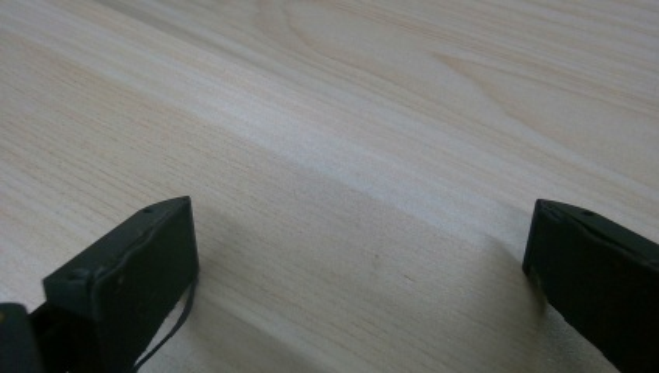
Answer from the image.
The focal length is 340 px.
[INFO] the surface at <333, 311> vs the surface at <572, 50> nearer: surface at <333, 311>
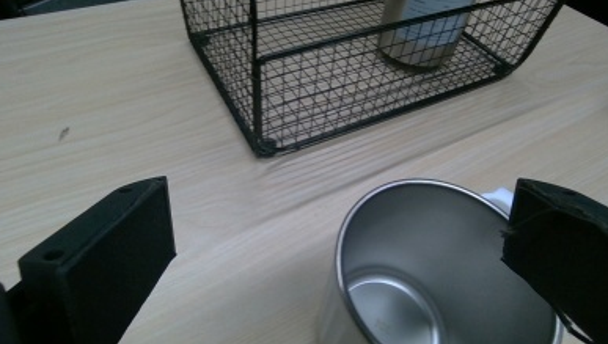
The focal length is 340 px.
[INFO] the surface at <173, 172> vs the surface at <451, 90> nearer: surface at <173, 172>
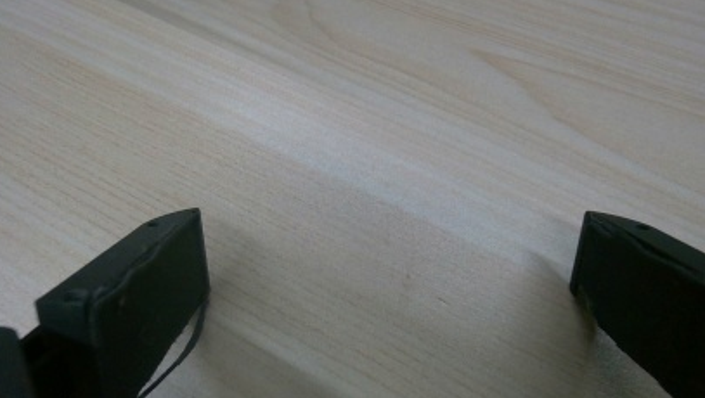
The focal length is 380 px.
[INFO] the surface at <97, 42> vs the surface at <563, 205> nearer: surface at <563, 205>
